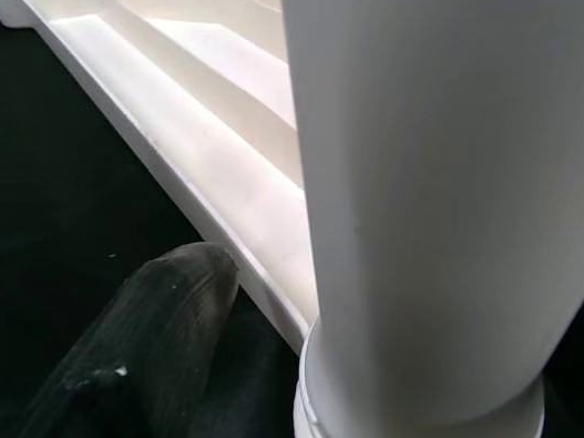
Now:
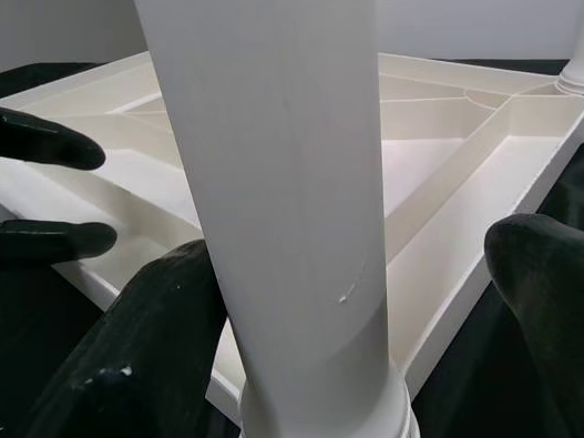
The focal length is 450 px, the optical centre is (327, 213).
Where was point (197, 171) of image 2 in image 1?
moved
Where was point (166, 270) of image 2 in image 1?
on the gripper
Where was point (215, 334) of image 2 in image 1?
on the gripper
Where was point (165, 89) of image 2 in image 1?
moved
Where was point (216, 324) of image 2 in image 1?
on the gripper
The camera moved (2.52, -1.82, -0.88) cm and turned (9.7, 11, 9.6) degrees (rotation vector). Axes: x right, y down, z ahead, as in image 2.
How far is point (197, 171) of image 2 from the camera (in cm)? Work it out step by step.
Match in image 1: it moved, so can't triangulate
Estimated depth ≈ 7.0 cm
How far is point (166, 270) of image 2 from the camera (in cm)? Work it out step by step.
Match in image 1: it moves with the camera, so can't triangulate
Estimated depth ≈ 7.5 cm
